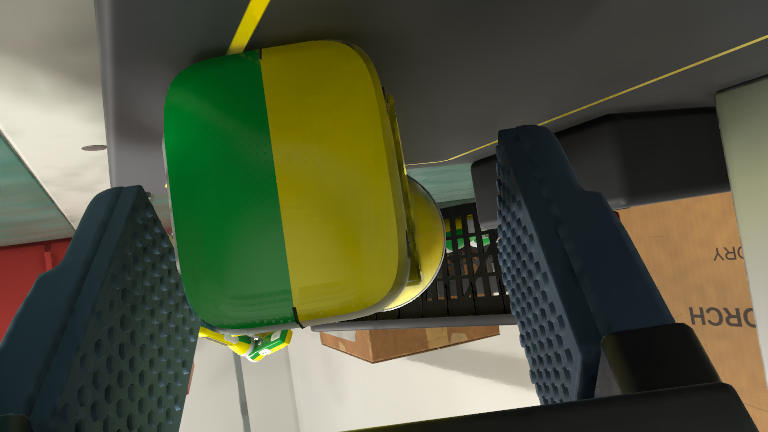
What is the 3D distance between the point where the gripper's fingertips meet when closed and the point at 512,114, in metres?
0.075

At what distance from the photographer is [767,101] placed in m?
0.177

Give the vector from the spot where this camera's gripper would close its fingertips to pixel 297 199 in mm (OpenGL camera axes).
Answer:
(-2, 5, 47)

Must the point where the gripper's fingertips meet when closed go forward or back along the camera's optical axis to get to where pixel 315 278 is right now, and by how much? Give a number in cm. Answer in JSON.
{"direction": "back", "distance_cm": 4.8}

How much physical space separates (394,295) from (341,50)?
0.116 ft

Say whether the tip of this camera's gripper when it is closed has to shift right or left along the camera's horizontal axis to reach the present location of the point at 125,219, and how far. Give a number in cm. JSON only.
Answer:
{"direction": "left", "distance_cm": 3.7}

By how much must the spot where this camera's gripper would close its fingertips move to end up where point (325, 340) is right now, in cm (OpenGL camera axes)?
(-13.8, -31.3, -141.9)

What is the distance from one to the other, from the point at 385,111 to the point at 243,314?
3.5 cm

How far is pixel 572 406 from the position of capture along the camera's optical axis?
0.213ft

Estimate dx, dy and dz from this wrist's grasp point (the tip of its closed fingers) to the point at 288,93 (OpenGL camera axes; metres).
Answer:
(-0.003, 0.019, 0.045)

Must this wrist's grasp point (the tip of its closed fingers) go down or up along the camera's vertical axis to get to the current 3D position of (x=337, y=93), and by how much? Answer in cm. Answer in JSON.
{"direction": "up", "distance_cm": 1.9}

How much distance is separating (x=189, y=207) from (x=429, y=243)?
5.47 inches

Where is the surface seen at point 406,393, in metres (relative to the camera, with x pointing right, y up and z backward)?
(0.084, -0.665, -2.292)

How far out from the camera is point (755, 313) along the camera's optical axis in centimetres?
18.9

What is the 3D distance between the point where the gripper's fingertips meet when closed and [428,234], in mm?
90

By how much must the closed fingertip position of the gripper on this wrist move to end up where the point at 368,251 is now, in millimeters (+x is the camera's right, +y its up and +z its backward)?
(8, -3, 48)

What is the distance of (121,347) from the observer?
4.02 inches

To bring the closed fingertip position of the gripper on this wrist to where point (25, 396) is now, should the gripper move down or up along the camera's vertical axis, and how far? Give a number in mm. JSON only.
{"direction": "down", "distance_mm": 22}

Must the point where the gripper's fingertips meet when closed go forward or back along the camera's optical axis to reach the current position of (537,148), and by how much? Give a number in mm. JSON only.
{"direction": "back", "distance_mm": 22}

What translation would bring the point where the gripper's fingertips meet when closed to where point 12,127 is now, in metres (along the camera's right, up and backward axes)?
(-0.076, 0.023, -0.011)
